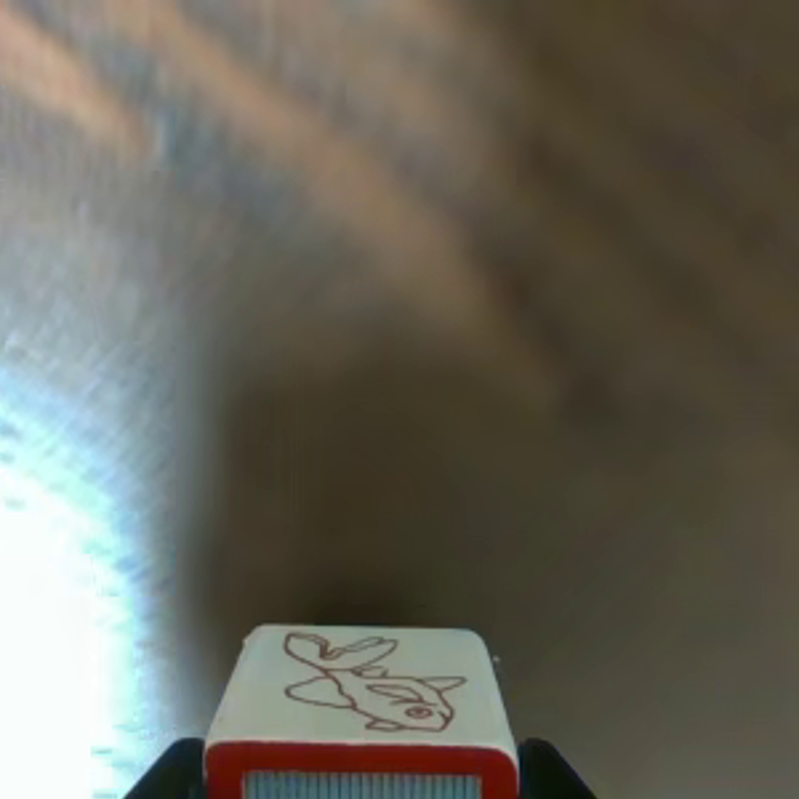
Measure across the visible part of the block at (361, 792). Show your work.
Real span ~ 2.9 cm
Endpoints: (206, 792), (515, 792)
Span in pixels = 515 - 206 = 309 px
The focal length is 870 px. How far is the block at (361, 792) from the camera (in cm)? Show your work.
Depth = focal length * real span / span in pixels = 870 * 2.9 / 309 = 8.2 cm
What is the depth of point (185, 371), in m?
0.110
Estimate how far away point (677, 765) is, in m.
0.129
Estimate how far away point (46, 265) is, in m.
0.106
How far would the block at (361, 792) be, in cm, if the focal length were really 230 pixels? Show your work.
Depth = focal length * real span / span in pixels = 230 * 2.9 / 309 = 2.2 cm
